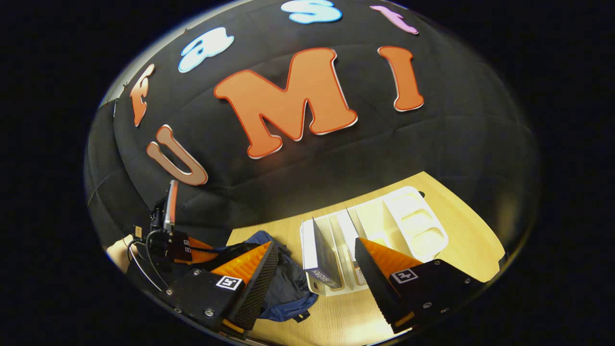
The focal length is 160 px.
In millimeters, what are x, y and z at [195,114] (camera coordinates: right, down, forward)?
(-344, -215, 339)

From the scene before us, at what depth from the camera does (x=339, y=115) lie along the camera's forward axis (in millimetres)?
412

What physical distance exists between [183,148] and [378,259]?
59.0cm

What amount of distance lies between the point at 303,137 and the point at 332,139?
9.1 cm

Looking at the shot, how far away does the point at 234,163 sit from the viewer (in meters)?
0.470

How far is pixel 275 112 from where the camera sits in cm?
38.4

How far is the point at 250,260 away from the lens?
0.338ft

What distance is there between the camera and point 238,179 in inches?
20.30

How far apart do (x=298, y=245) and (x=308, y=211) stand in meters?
0.194

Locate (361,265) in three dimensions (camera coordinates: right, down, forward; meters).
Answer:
(0.048, 0.092, 0.114)

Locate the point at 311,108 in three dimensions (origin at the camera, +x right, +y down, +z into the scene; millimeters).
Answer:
(8, -214, 391)

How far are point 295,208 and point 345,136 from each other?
399mm

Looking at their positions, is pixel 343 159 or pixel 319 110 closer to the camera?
pixel 319 110

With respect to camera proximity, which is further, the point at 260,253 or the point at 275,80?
the point at 275,80

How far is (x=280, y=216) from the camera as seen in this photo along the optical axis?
709mm

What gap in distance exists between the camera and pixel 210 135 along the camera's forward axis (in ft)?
1.289

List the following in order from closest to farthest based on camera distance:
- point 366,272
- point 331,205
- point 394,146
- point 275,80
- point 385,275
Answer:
1. point 385,275
2. point 366,272
3. point 275,80
4. point 394,146
5. point 331,205

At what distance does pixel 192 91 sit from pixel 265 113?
263mm

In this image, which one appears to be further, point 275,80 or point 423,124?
point 423,124

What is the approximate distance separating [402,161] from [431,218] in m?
0.351

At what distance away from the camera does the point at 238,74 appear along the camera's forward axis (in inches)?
11.65

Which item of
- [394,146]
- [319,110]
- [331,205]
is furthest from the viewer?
[331,205]

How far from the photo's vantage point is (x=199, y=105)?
12.77 inches
